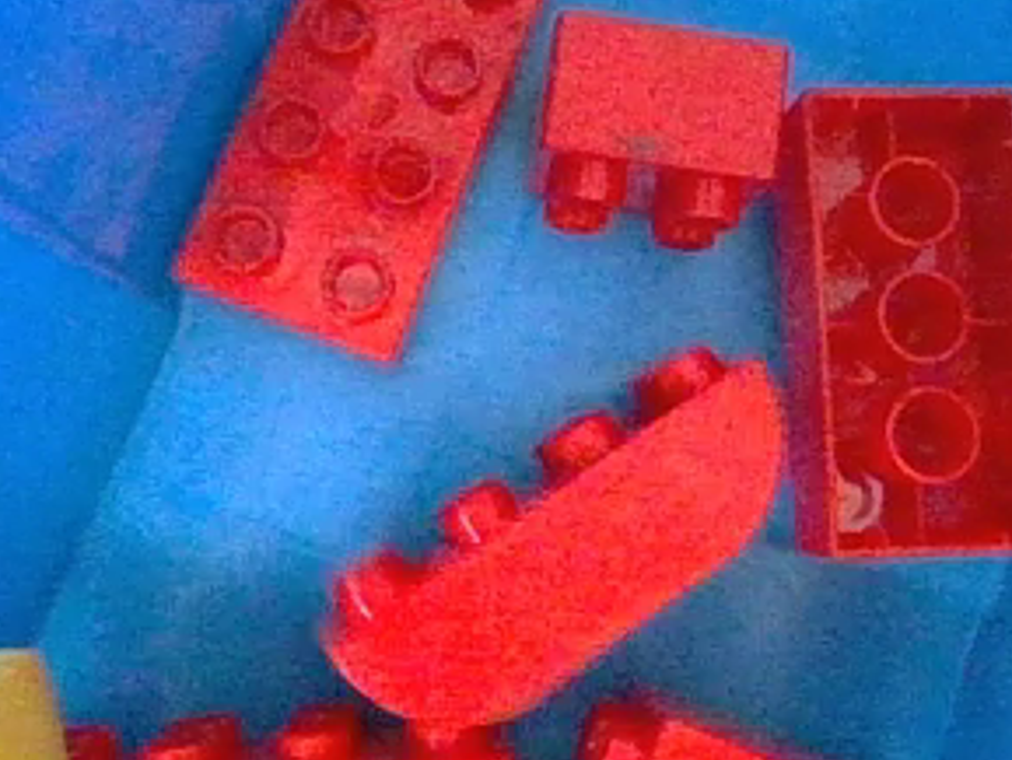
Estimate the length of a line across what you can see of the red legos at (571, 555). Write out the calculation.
Physical span ≈ 5.8 cm
Endpoints: (358, 691), (778, 425)
Span in pixels = sqrt((778 - 358)^2 + (691 - 425)^2) = 497 px
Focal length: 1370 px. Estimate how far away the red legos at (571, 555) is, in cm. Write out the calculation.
Depth = focal length * physical span / span in pixels = 1370 * 5.8 / 497 = 16.0 cm
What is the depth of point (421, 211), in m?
0.184
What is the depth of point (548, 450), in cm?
17.4
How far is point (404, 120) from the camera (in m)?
0.186
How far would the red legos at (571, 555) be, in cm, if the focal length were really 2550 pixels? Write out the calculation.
Depth = focal length * physical span / span in pixels = 2550 * 5.8 / 497 = 29.8 cm
